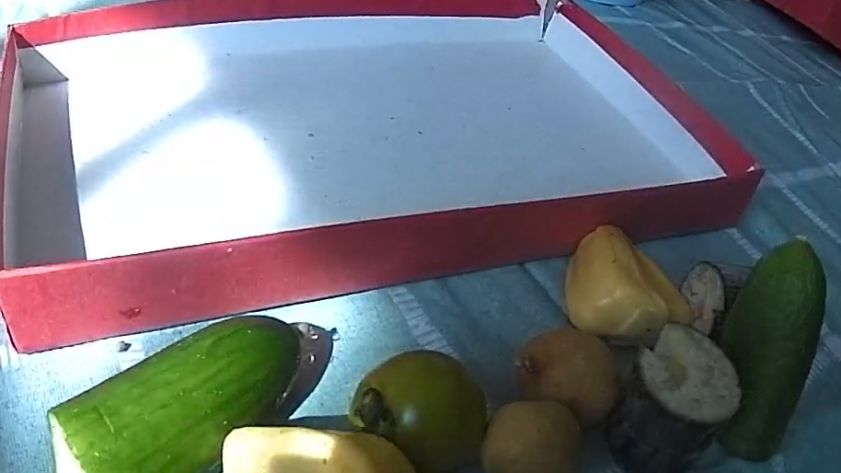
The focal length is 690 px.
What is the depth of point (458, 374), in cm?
17.4
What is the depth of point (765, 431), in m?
0.187
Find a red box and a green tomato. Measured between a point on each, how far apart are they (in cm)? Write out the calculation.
Red box: at (368, 276), depth ~ 22.3 cm
Green tomato: at (427, 410), depth ~ 16.5 cm
Offset in the image plane ~ 3.9 cm
Depth offset = 22.3 - 16.5 = 5.8 cm
Straight-line distance = sqrt(offset in the image plane**2 + depth offset**2) = sqrt(3.9**2 + 5.8**2) = 7.0 cm
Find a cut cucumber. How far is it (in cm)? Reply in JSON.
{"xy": [178, 406], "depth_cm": 15.4}
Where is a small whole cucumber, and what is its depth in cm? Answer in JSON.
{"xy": [772, 351], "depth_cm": 17.9}
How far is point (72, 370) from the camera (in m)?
0.192
